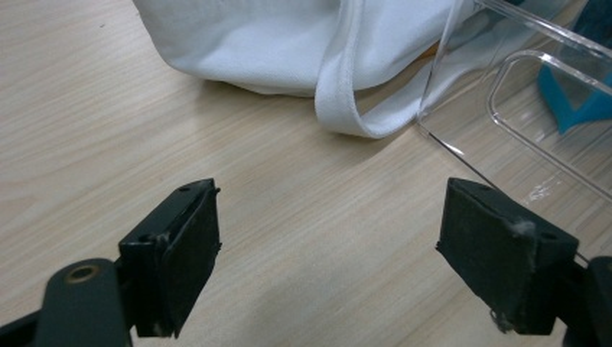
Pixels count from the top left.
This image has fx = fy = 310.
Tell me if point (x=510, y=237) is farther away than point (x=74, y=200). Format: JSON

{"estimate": false}

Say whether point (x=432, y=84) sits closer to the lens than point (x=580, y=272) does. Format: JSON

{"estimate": false}

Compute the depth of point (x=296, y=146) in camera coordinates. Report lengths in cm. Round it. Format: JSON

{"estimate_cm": 18}

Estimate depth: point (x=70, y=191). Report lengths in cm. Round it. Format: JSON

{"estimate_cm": 17}

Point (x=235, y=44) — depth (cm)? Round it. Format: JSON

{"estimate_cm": 18}

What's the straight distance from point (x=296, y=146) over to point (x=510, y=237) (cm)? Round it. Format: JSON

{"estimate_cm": 13}

